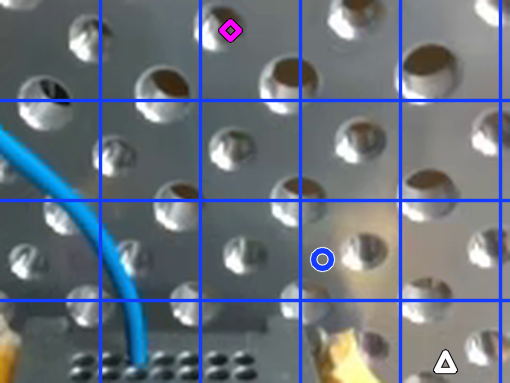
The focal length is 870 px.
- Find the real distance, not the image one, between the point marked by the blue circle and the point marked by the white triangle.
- 1 inch
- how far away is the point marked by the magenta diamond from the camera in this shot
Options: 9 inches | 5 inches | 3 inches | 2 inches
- 5 inches
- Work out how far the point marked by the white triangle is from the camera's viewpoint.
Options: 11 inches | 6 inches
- 6 inches
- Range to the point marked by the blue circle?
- 6 inches
